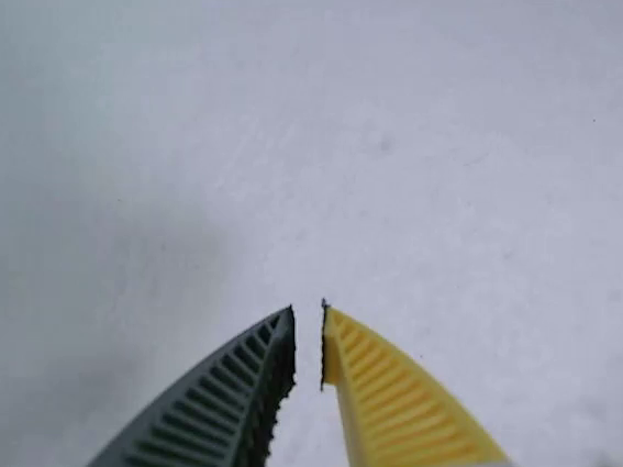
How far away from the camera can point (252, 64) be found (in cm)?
20.8

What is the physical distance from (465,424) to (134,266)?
0.413 feet

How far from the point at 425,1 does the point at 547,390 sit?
0.183 m

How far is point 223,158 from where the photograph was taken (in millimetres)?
192

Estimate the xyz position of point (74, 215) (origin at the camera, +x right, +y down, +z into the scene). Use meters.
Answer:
(-0.082, -0.006, 0.174)

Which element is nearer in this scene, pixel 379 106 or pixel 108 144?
pixel 108 144

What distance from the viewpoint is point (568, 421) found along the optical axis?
0.187 m

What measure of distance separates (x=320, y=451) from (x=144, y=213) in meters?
0.102

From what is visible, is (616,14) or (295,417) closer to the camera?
(295,417)

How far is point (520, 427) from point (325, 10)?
0.628ft

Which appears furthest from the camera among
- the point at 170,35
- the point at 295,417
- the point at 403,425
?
the point at 170,35

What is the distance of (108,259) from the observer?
0.172 meters

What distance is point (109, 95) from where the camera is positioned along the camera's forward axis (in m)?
0.191

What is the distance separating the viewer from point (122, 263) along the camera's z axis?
172 mm

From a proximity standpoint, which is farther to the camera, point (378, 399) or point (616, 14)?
point (616, 14)

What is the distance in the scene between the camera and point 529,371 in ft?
0.623

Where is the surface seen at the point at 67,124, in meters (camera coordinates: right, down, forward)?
(-0.088, -0.039, 0.184)

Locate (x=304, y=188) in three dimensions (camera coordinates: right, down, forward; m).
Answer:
(-0.003, -0.018, 0.195)

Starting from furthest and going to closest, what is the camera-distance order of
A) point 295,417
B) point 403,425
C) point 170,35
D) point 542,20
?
point 542,20 > point 170,35 > point 295,417 > point 403,425

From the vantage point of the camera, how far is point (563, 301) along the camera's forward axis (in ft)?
0.664

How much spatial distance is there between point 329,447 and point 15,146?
0.150 m

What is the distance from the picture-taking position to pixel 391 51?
225 mm

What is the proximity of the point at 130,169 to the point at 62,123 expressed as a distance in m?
0.030
